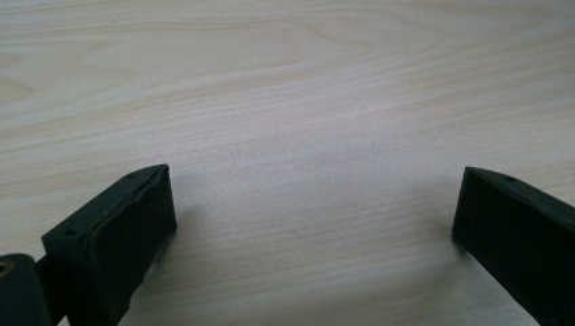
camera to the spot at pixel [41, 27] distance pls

Roughly 0.14 m.

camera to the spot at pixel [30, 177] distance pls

Roughly 0.11 m.

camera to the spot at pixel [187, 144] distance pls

Roughly 0.11 m.

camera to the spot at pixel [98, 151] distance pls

Roughly 0.11 m.

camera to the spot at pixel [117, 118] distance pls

Roughly 0.12 m.

